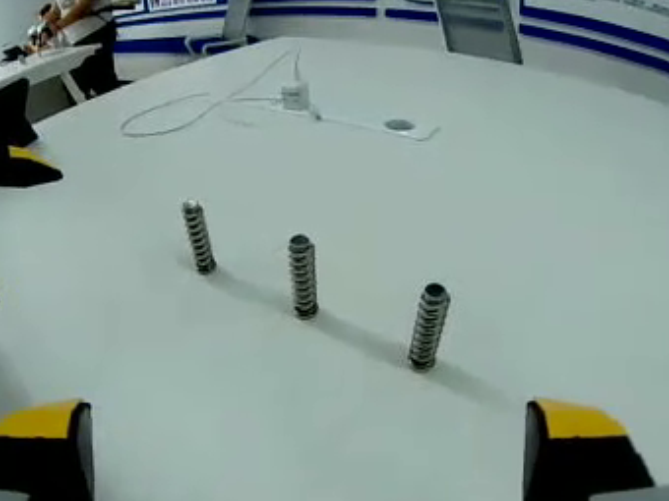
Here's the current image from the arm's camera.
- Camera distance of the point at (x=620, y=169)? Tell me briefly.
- 43.6 cm.
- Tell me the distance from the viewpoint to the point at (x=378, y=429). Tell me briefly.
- It's 20.2 cm away.
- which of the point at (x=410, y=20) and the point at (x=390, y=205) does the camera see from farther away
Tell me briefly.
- The point at (x=410, y=20) sits farther back.
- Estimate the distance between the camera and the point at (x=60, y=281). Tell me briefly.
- About 29.1 cm.
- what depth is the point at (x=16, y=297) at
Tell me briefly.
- Estimated at 27.3 cm.
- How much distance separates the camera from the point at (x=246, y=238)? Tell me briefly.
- 34.0 cm from the camera.
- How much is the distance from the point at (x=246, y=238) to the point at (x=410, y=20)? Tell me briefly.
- Looks like 220.5 cm.
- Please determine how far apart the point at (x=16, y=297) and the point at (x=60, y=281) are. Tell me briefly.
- My estimate is 4.5 cm.
